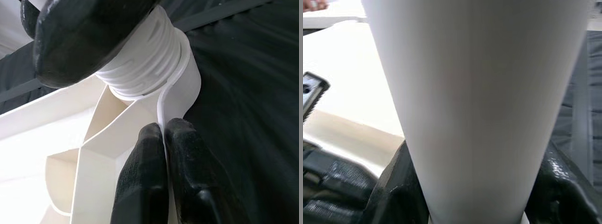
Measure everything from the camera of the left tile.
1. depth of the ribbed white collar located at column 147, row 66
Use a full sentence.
The ribbed white collar located at column 147, row 66 sits 0.101 m from the camera.
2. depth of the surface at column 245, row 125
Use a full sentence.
The surface at column 245, row 125 sits 0.128 m from the camera.
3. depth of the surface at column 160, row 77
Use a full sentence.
The surface at column 160, row 77 sits 0.108 m from the camera.
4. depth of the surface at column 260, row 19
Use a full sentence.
The surface at column 260, row 19 sits 0.163 m from the camera.
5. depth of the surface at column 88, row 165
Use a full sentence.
The surface at column 88, row 165 sits 0.141 m from the camera.
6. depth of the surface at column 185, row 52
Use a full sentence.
The surface at column 185, row 52 sits 0.113 m from the camera.
